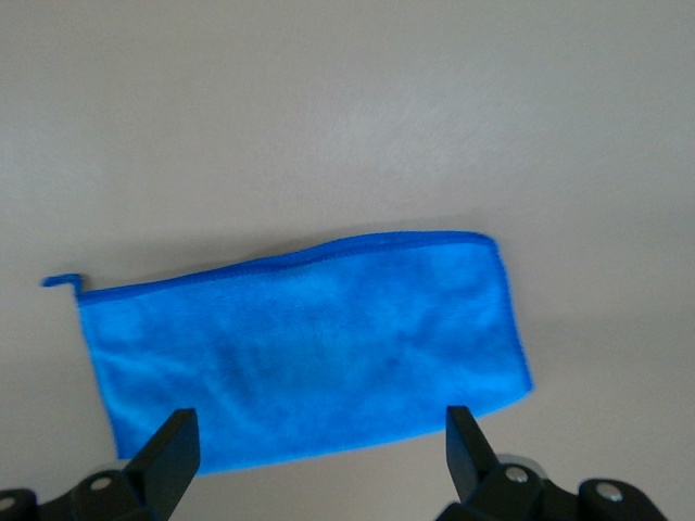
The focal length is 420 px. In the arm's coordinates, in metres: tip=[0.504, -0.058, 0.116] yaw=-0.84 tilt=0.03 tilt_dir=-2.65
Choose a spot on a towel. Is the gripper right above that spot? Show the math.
Towel: pixel (304, 353)
Spot straight below the gripper: (333, 328)
Offset right in the picture ≈ -0.020 m
Offset up in the picture ≈ -0.017 m
Picture right, in the arm's axes = (cos(yaw), sin(yaw)) = (cos(-0.84), sin(-0.84)) = (0.667, -0.745)
Picture up, in the arm's axes = (-sin(yaw), cos(yaw)) = (0.745, 0.667)
Move = offset right × picture right + offset up × picture up = -0.020 × (0.667, -0.745) + (-0.017) × (0.745, 0.667) = (-0.026, 0.004) m
Goal = tip + move = (0.504, -0.058) + (-0.026, 0.004) = (0.478, -0.054) m
Distance to move = √((-0.026)² + 0.004²) = 0.026 m
Lined up (within 0.02 m)? 0.026 ≥ 0.02, so no
